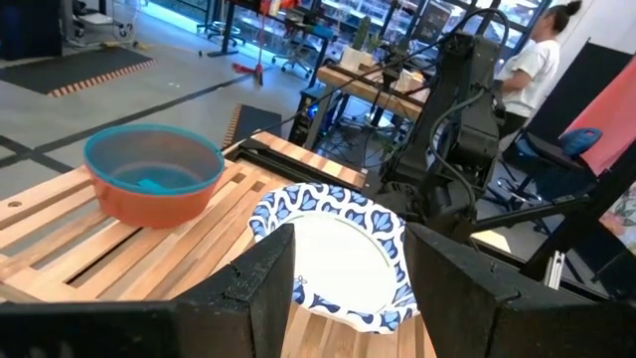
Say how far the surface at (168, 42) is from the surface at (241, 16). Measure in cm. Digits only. 113.2
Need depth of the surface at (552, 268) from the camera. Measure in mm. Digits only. 688
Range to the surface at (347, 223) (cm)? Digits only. 38.1
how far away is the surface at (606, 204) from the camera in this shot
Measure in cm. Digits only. 63.3
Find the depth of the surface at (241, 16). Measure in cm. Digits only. 479.1
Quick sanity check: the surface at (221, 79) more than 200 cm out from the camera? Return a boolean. True
